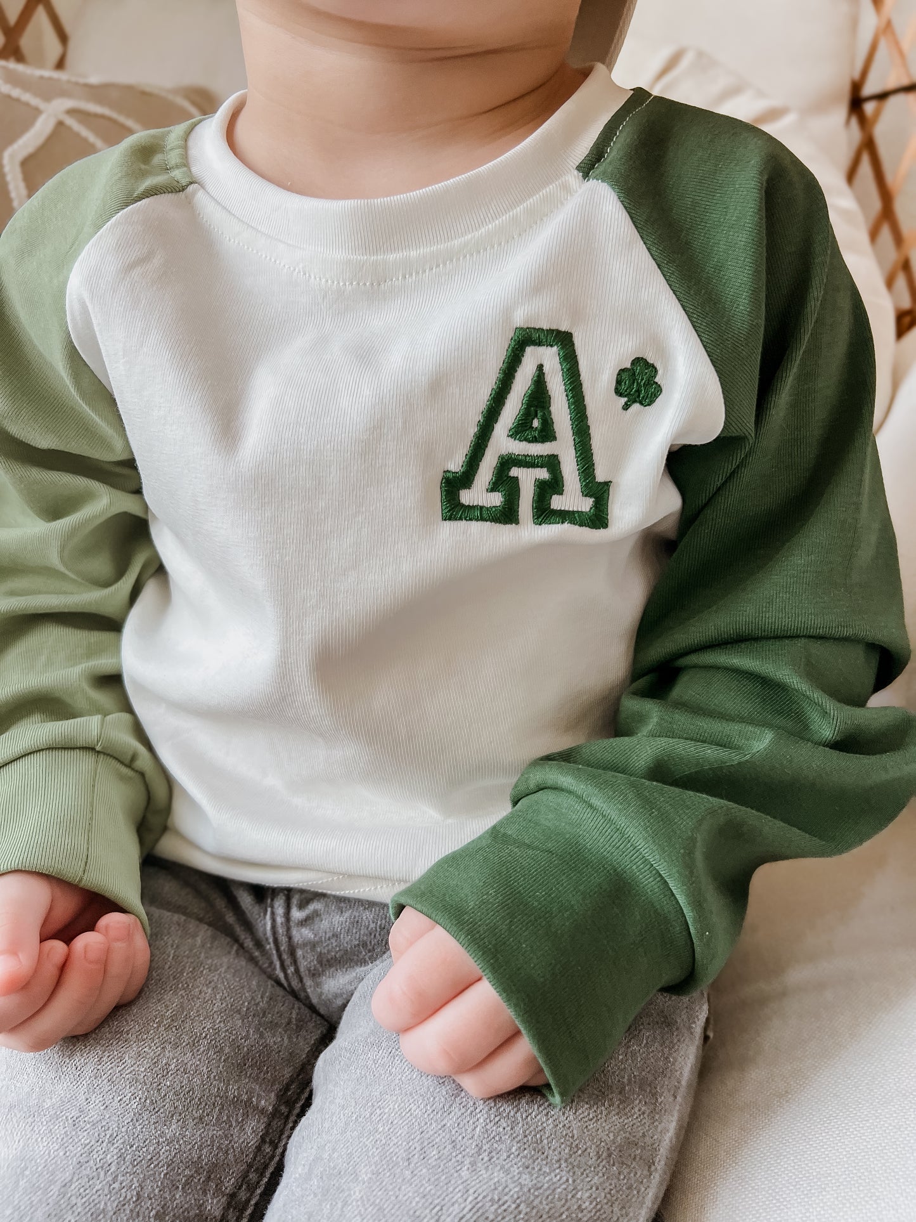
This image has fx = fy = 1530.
The ribbed crew neckline @ x=407, y=209 is at a depth of 490 mm.
The distance between the lens and the embroidered letter a @ x=532, y=434 is 487 mm.
To fit around the embroidered letter a @ x=532, y=434, the fingers should spread 63 mm.
